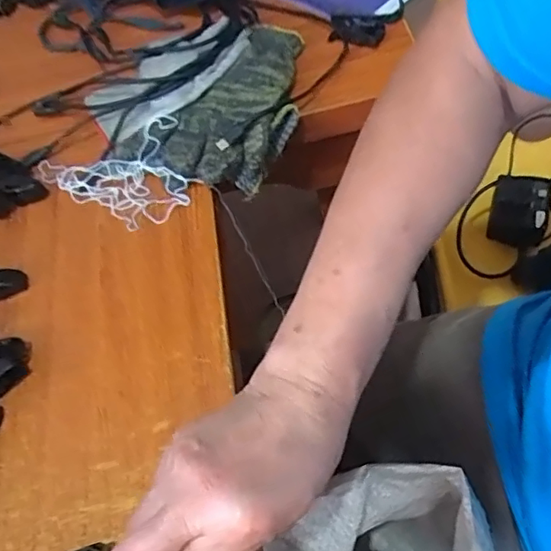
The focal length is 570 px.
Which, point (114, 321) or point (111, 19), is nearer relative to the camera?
point (114, 321)

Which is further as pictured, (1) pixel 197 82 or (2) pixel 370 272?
(1) pixel 197 82

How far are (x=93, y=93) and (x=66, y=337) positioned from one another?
0.23 metres

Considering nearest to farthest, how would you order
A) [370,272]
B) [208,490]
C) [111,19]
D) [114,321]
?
1. [208,490]
2. [370,272]
3. [114,321]
4. [111,19]

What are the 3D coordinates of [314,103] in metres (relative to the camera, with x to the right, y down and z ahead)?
(0.037, -0.144, 0.504)

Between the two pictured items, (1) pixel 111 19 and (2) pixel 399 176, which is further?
(1) pixel 111 19

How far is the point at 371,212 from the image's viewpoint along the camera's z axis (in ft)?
1.02

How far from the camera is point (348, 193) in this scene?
1.061 ft

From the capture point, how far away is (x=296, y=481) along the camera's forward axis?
0.26 meters

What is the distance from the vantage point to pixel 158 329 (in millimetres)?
412

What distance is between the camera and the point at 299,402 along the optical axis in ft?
0.94

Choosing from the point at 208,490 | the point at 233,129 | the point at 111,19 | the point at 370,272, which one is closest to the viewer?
the point at 208,490

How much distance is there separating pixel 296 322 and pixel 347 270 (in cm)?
3.9

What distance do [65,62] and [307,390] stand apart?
463mm

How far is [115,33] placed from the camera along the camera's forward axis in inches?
25.01

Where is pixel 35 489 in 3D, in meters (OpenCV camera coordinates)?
(-0.145, 0.134, 0.363)

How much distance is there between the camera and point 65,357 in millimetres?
414

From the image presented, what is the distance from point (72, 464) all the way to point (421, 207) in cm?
26.3

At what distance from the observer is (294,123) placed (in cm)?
49.7

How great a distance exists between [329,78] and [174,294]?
0.24m

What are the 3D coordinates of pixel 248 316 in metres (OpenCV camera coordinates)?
(-0.041, 0.078, 1.032)

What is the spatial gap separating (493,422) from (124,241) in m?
0.31

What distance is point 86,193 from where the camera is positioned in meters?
0.49
